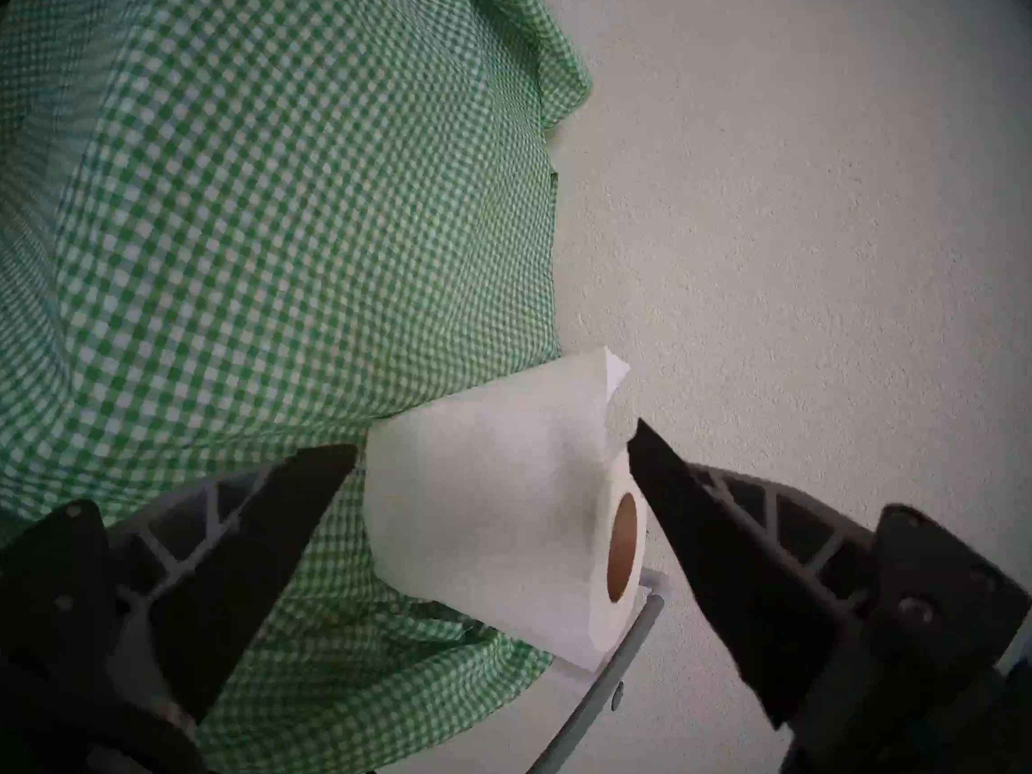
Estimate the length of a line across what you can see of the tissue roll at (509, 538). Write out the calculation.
Real size ~ 11.0 cm
Endpoints: (488, 382), (523, 641)
Size in pixels = sqrt((523 - 488)**2 + (641 - 382)**2) = 261 px
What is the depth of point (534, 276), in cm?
30.5
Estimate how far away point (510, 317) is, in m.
0.274
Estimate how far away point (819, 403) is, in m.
0.299
